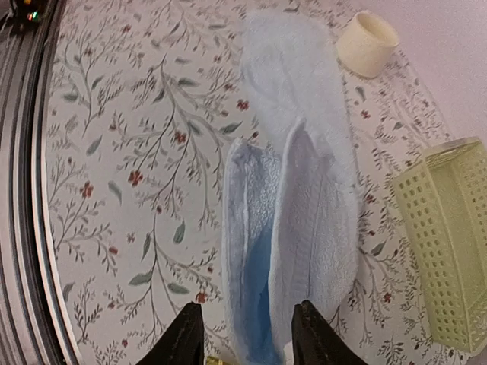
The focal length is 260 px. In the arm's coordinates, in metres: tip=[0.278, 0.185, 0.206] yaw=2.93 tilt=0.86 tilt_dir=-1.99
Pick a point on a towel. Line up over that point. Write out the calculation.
Towel: pixel (290, 68)
Going straight down, the gripper lands at: (209, 295)
Gap right in the image ≈ 0.112 m
Gap up in the image ≈ 0.324 m
Image right, in the arm's axes = (cos(yaw), sin(yaw)) = (cos(2.93), sin(2.93)) = (-0.978, 0.210)
Image up, in the arm's axes = (-sin(yaw), cos(yaw)) = (-0.210, -0.978)
Move = gap right × image right + gap up × image up = 0.112 × (-0.978, 0.210) + 0.324 × (-0.210, -0.978) = (-0.178, -0.293) m
Target = tip + move = (0.278, 0.185) + (-0.178, -0.293) = (0.100, -0.108) m
Distance to move = √((-0.178)² + (-0.293)²) = 0.343 m
Lined up before the move (within 0.02 m)? 0.343 ≥ 0.02, so no
